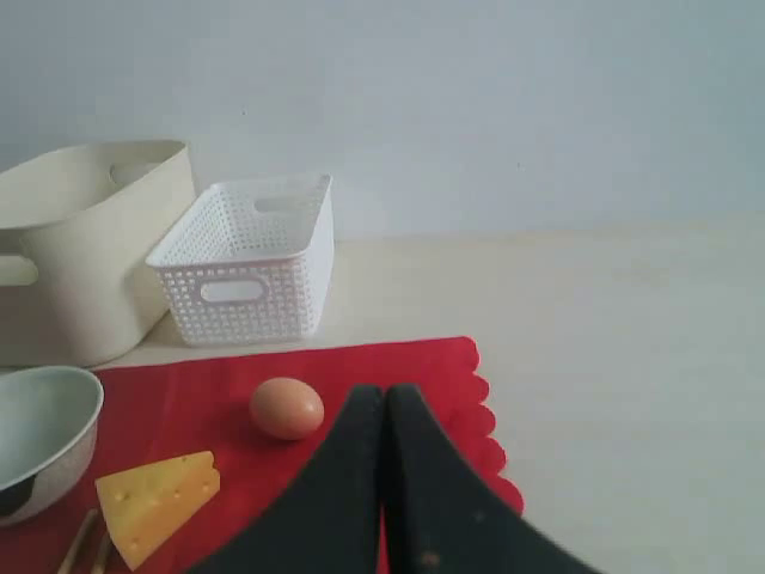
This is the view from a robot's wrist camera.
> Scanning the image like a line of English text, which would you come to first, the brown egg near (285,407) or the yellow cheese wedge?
the yellow cheese wedge
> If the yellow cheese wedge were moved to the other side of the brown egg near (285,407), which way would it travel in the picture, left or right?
right
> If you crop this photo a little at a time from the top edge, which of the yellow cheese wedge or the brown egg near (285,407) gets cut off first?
the brown egg
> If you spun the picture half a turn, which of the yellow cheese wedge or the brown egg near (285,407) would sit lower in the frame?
the brown egg
